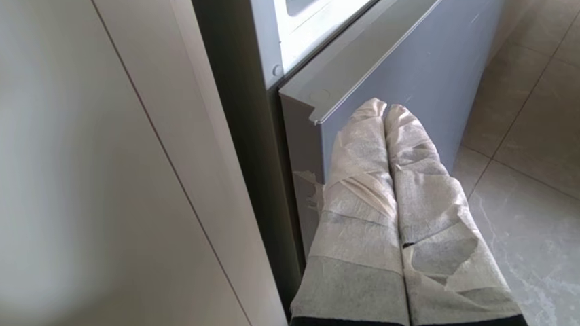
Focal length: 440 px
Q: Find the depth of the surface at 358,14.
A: 48.2 centimetres
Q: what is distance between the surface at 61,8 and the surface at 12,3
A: 2.4 centimetres
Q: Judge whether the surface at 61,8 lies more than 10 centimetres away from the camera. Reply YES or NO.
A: YES
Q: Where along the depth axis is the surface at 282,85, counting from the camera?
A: 42.7 centimetres
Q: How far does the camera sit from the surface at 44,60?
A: 25.2 centimetres
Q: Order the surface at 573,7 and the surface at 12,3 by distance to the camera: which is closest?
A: The surface at 12,3
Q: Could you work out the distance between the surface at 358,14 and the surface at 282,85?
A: 13.5 centimetres
